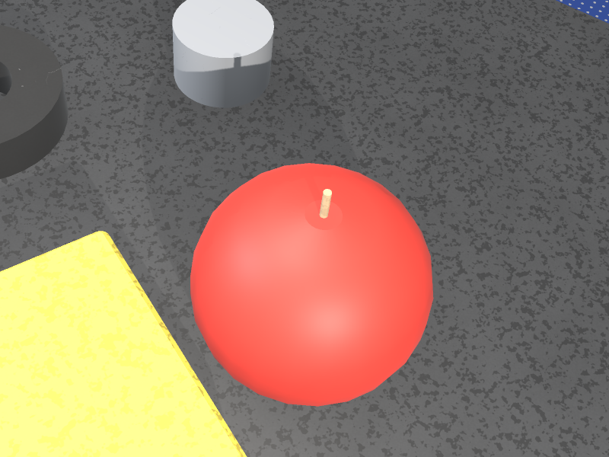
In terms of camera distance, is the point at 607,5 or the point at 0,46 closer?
the point at 0,46

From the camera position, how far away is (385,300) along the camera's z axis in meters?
0.255

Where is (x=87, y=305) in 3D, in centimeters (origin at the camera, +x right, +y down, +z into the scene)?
(-6.8, 2.4, 28.0)

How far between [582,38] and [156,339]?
26.9cm

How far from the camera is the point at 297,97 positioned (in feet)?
1.274

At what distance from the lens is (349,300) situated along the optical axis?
9.86 inches

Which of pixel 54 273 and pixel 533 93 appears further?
pixel 533 93

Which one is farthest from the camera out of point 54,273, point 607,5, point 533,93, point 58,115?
point 607,5

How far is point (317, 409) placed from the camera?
30.0cm

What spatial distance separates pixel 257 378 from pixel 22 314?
76mm

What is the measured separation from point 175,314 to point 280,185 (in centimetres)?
7.6

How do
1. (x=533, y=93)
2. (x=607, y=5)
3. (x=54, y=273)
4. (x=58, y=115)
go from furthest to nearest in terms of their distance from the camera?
1. (x=607, y=5)
2. (x=533, y=93)
3. (x=58, y=115)
4. (x=54, y=273)

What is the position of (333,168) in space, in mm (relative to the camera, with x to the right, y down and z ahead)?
(9, -19, 278)

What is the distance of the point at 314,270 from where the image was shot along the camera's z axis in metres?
0.250

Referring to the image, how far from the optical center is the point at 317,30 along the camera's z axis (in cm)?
41.6

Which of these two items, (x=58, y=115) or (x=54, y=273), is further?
(x=58, y=115)

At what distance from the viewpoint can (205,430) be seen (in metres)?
0.258

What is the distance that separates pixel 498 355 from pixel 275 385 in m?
0.095

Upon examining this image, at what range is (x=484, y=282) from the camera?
0.338 meters

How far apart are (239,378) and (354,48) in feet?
0.633

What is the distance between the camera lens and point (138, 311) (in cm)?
28.0

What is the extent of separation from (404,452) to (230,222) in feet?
0.319

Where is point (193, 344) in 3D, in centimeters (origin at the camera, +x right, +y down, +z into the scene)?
(-3.8, 4.0, 31.0)
